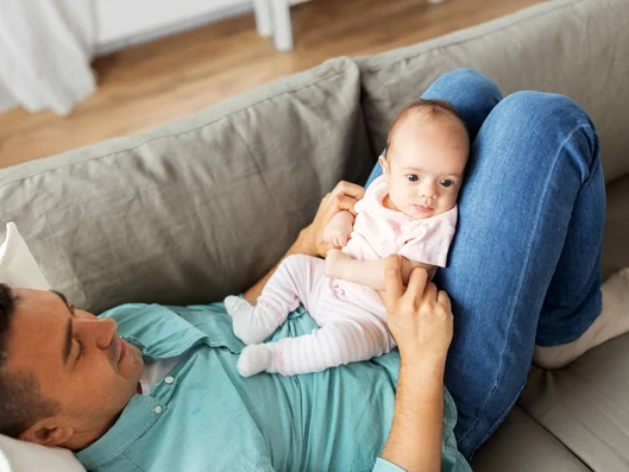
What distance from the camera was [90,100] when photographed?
9.01 feet

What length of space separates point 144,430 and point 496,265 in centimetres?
61

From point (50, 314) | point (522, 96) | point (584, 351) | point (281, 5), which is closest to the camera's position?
point (50, 314)

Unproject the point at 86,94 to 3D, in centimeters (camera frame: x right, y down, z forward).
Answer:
(-100, -62, 277)

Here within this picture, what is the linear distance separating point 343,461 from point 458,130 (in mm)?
576

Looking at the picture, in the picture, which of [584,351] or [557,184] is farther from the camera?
[584,351]

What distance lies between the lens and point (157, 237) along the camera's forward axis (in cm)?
126

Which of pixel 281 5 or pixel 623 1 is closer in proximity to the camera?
pixel 623 1

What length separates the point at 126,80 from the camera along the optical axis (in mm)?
2842

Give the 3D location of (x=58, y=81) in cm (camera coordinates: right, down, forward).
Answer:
(-110, -66, 271)

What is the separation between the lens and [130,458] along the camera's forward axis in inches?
38.4

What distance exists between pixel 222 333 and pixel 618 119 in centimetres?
106

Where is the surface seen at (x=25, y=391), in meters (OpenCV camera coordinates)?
(-0.39, 0.21, 0.85)

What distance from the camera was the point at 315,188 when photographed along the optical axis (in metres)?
1.39

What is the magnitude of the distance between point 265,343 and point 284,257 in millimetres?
243

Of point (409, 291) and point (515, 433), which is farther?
point (515, 433)

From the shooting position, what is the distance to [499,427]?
1.26 m

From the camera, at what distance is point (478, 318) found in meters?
1.05

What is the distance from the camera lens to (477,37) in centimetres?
142

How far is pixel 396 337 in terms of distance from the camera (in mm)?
1062

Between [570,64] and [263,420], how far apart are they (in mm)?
1029

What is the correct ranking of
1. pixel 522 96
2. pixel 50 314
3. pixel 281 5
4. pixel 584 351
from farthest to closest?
pixel 281 5, pixel 584 351, pixel 522 96, pixel 50 314

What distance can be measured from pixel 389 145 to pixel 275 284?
0.34 metres
